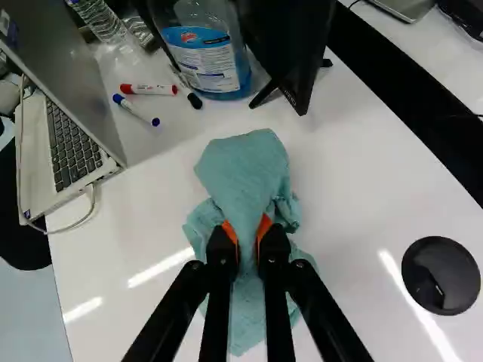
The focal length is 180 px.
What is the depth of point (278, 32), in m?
0.190
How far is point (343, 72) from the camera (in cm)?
30.0
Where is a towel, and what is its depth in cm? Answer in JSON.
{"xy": [245, 177], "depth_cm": 14.8}
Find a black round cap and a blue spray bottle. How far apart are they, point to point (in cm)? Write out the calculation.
Black round cap: at (441, 275), depth ≈ 20.8 cm
Blue spray bottle: at (207, 56), depth ≈ 24.3 cm
Offset across the image ≈ 40.3 cm
Depth offset = 24.3 − 20.8 = 3.5 cm
Distance = √(offset across the image² + depth offset²) = √(40.3² + 3.5²) = 40.5 cm
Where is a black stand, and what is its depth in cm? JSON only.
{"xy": [287, 45], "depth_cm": 18.9}
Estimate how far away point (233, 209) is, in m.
0.136
